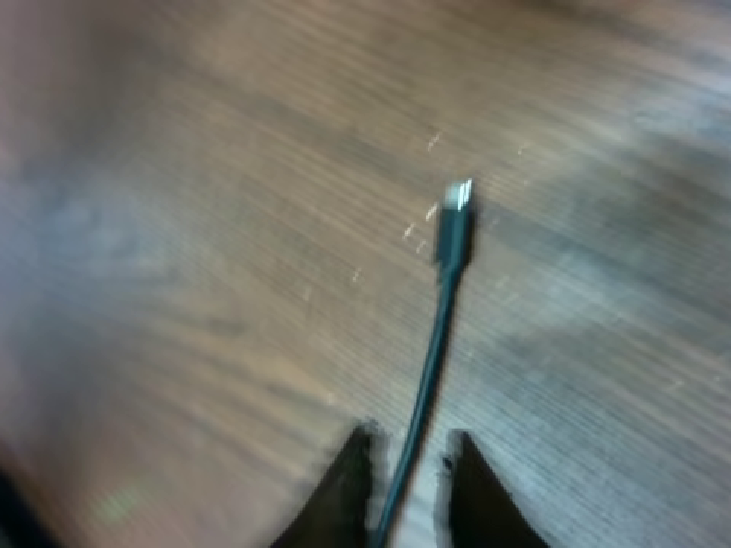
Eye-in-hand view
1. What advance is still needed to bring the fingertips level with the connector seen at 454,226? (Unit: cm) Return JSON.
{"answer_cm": 7.9}
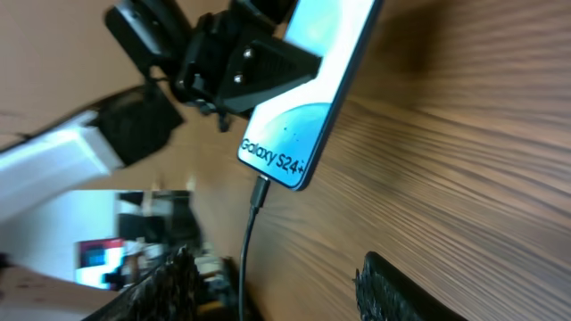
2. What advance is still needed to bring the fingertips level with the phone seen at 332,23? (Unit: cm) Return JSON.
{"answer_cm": 12.6}
